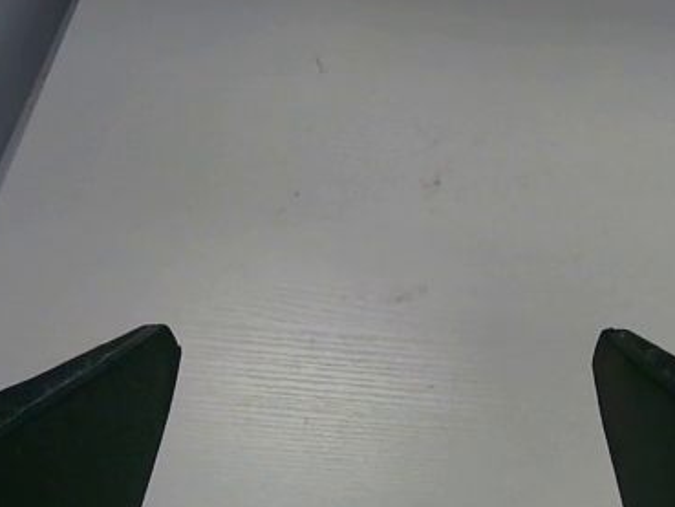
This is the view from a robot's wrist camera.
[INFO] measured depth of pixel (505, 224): 46.5 cm.
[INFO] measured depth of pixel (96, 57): 54.4 cm.
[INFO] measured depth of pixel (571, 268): 44.9 cm.
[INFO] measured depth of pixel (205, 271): 45.7 cm.
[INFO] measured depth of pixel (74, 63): 54.1 cm.
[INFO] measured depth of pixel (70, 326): 44.4 cm.
